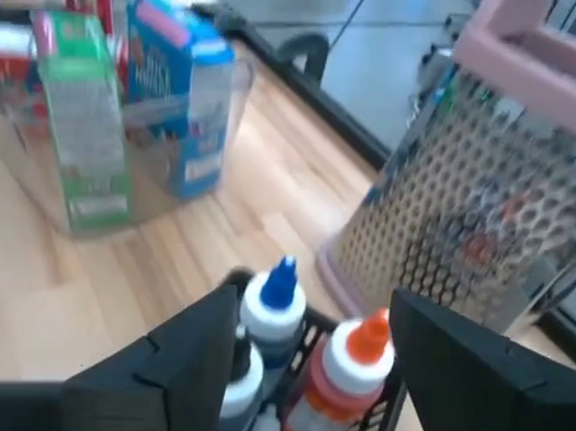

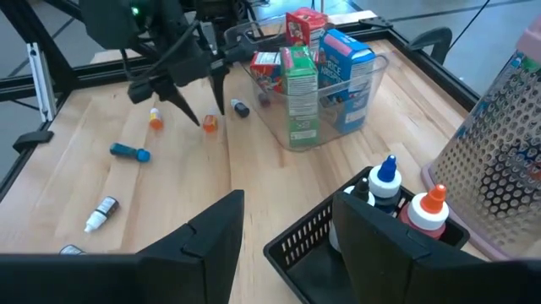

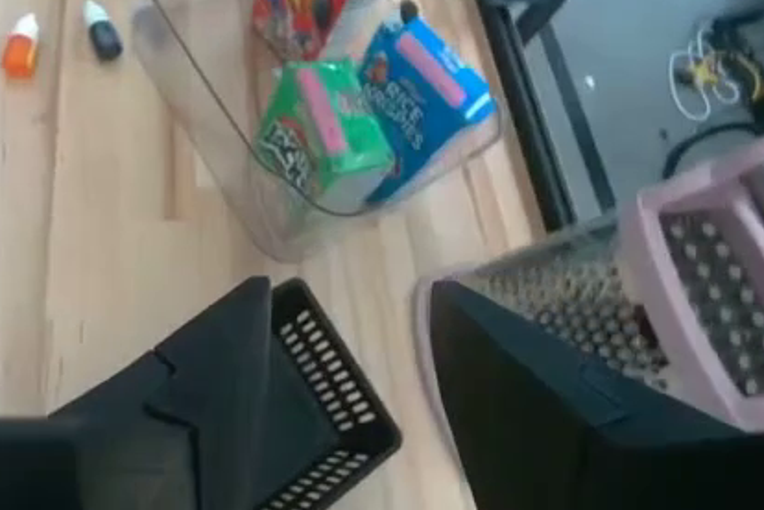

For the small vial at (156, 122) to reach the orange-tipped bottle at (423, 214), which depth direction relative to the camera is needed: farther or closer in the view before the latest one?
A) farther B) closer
B) closer
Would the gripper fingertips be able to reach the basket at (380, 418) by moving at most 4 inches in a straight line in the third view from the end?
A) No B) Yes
A) No
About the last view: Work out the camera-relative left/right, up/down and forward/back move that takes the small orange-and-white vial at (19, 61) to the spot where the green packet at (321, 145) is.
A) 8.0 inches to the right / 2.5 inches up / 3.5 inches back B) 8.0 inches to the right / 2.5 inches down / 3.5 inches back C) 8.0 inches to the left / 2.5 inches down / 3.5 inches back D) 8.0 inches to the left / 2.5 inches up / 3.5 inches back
B) 8.0 inches to the right / 2.5 inches down / 3.5 inches back
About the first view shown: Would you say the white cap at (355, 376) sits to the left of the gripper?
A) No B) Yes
A) No
